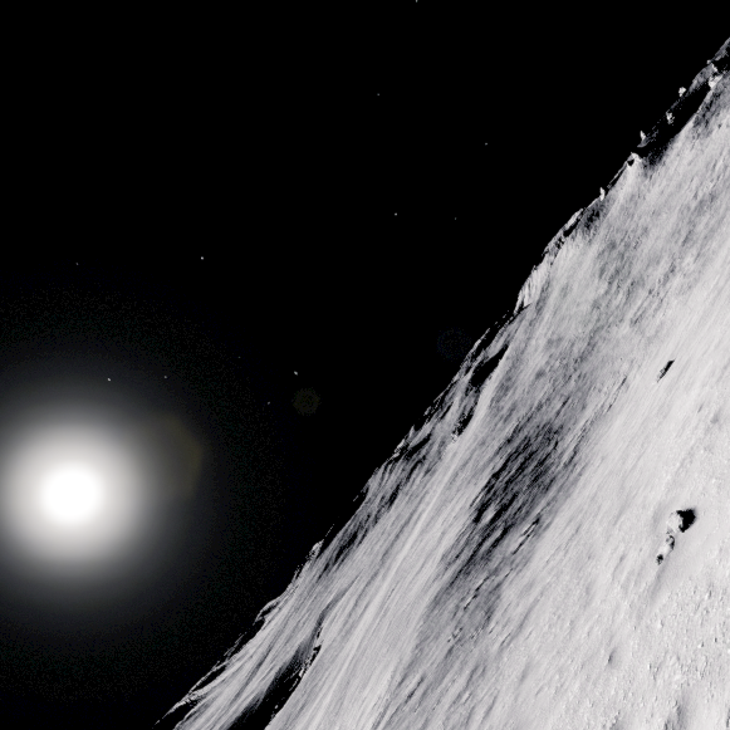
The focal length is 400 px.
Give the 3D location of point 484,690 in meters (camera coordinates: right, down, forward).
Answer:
(2.86, 7.73, 9.24)

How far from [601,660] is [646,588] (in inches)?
49.7

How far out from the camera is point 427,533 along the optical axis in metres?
39.9

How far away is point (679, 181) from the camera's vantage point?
162ft

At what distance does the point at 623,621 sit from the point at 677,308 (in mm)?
21604

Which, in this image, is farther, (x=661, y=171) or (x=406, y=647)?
(x=661, y=171)

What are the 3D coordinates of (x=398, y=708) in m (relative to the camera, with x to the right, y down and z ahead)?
(1.25, 12.14, 13.80)

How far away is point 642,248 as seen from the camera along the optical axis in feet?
155

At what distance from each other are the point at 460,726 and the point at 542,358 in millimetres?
63000

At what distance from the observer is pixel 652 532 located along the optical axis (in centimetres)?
691

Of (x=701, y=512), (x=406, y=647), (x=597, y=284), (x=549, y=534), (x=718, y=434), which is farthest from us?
(x=597, y=284)

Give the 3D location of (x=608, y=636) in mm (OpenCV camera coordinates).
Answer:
(3813, 4233, 6066)

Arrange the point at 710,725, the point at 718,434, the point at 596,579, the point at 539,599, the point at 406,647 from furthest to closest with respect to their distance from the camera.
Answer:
the point at 406,647, the point at 539,599, the point at 596,579, the point at 718,434, the point at 710,725

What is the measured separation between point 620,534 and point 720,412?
10.4 feet

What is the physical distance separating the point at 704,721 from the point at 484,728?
6052 mm

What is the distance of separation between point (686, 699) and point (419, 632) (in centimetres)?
1731

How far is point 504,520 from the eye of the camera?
2104 centimetres

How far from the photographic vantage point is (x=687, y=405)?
9.69m

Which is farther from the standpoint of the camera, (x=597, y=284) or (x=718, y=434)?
(x=597, y=284)

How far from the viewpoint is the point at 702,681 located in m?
3.68

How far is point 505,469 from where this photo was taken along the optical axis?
31.0 m

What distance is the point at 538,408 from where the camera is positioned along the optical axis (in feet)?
131

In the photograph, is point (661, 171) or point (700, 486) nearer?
point (700, 486)
